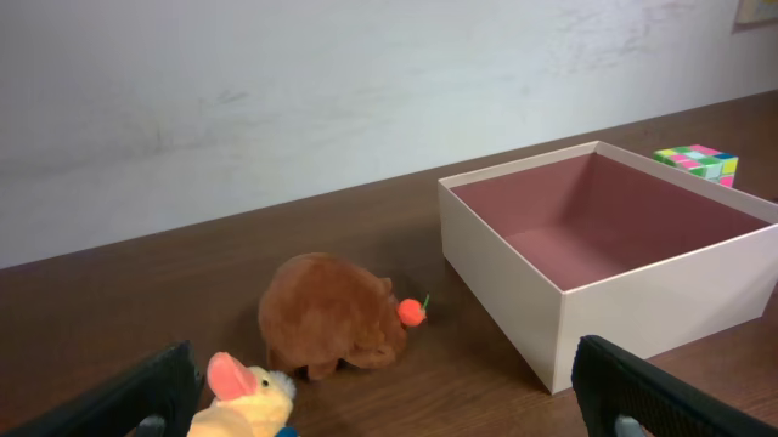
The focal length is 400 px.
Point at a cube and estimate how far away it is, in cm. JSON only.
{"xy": [711, 164], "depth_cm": 42.9}
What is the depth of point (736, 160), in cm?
42.9
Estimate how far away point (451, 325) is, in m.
0.34
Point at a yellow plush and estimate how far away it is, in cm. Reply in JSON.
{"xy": [247, 413], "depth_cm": 23.9}
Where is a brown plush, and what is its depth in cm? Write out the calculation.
Pixel: (328, 305)
Edge pixels: (261, 326), (396, 301)
Size in pixels = √((396 − 261)² + (326 − 301)²) = 137 px
Actual size ≈ 10.3 cm
Depth = focal length × actual size ÷ size in pixels = 400 × 10.3 ÷ 137 = 30.1 cm
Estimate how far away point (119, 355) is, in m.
0.36
